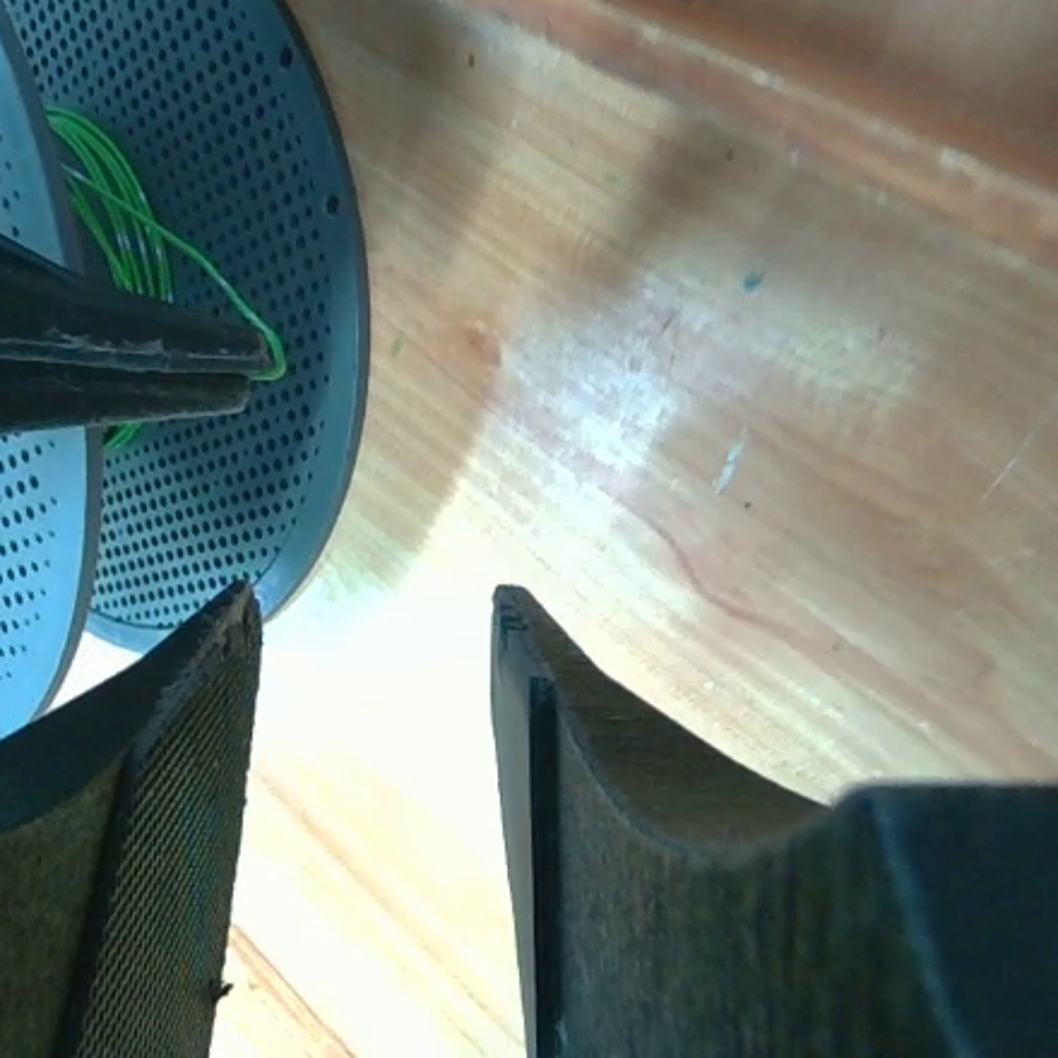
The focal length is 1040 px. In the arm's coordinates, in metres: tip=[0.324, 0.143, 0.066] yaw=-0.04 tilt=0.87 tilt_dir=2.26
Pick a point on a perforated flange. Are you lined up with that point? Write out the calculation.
Perforated flange: at (150, 18)
Spot straight below the gripper: (567, 524)
Gap right in the picture ≈ -0.105 m
Gap up in the picture ≈ 0.096 m
Picture right, in the arm's axes = (cos(yaw), sin(yaw)) = (cos(-0.04), sin(-0.04)) = (0.999, -0.040)
Picture up, in the arm's axes = (-sin(yaw), cos(yaw)) = (0.040, 0.999)
Move = gap right · picture right + gap up · picture up = -0.105 · (0.999, -0.040) + 0.096 · (0.040, 0.999) = (-0.101, 0.100) m
Target = tip + move = (0.324, 0.143) + (-0.101, 0.100) = (0.223, 0.243) m
Length of the move = √((-0.101)² + 0.100²) = 0.142 m
Lined up (within 0.02 m)? 0.142 ≥ 0.02, so no
